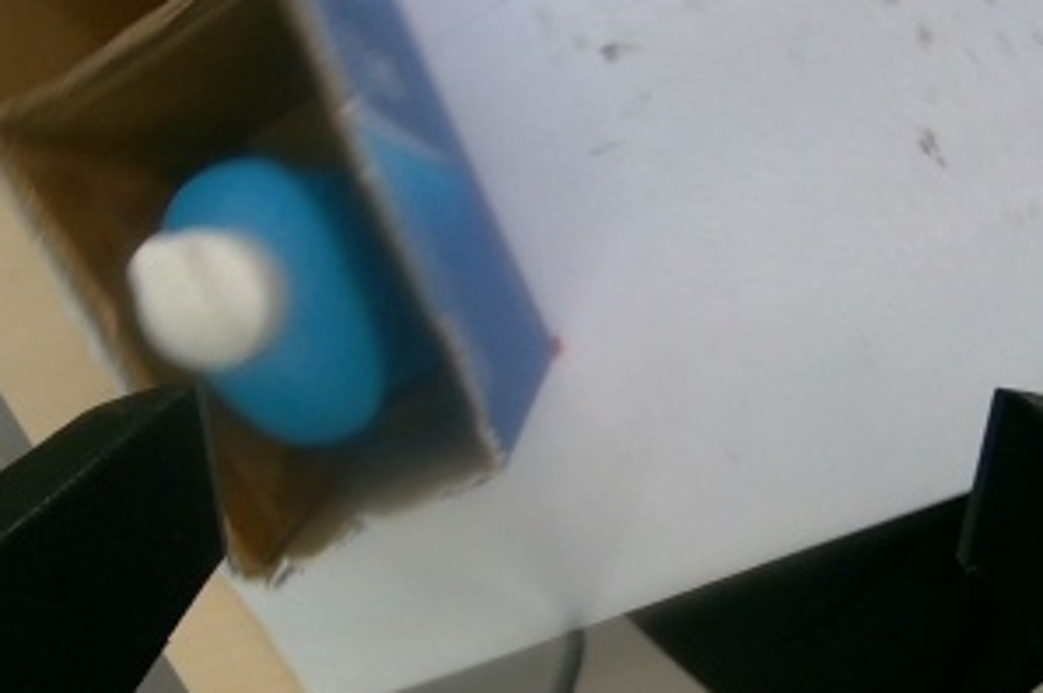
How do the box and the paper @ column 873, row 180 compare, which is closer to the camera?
box

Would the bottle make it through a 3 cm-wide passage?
Nope.

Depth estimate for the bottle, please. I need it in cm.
18.6

